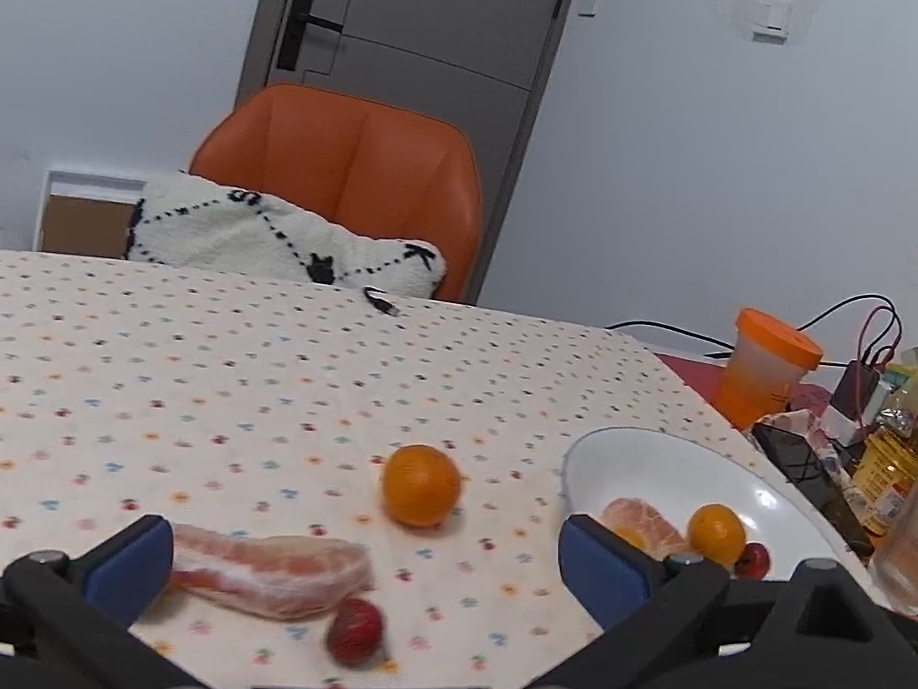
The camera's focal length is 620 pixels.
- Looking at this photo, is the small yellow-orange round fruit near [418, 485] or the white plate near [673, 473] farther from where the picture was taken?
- The farther one is the white plate.
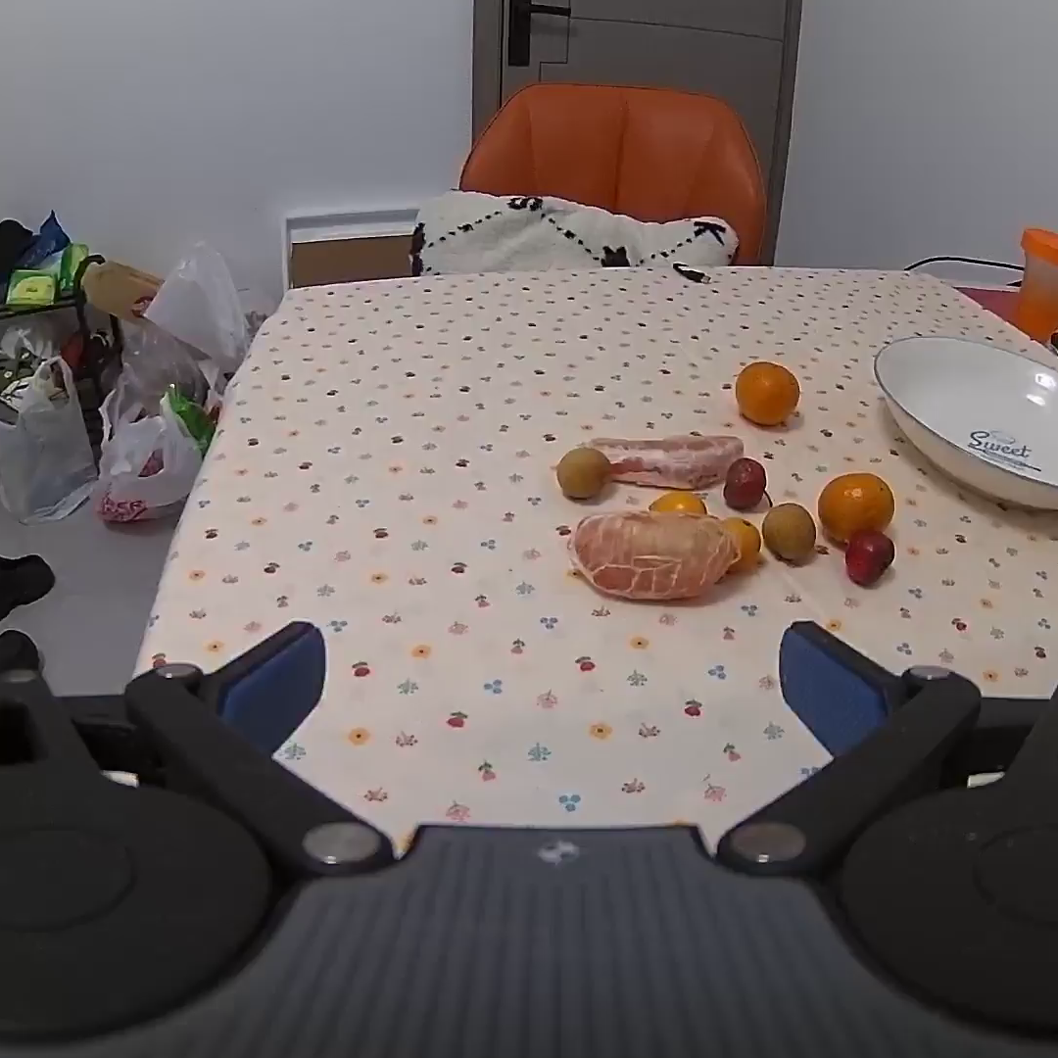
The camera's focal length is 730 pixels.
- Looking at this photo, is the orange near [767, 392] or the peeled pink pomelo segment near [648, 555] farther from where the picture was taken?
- The farther one is the orange.
